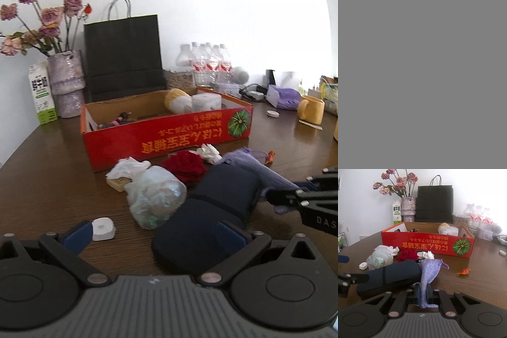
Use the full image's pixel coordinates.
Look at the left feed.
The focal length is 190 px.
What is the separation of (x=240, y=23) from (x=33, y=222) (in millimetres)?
979

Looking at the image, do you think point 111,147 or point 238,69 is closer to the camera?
point 111,147

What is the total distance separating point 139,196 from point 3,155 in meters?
0.937

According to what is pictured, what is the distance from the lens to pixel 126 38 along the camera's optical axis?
1.723 ft

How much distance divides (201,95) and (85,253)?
341 mm

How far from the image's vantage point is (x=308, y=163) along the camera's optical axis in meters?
0.301

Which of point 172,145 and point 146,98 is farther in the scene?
point 146,98

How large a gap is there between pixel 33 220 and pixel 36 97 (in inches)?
21.53

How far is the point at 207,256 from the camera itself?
13.8 centimetres

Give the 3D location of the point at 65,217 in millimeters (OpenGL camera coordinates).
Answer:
(-132, -63, -218)

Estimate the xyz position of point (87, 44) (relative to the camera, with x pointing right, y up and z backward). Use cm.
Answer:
(-25.8, 41.6, -50.1)

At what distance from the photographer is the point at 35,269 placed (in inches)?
2.02

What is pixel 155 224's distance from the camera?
0.193 m

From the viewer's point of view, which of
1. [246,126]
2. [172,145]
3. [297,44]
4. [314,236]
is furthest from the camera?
[297,44]

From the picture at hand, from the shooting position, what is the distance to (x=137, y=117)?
0.507 metres

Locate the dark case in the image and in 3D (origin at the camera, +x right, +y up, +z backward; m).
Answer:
(208, 208), at (0.038, -0.037, -0.176)

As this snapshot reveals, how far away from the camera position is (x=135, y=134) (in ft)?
0.951

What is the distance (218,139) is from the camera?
1.191 ft
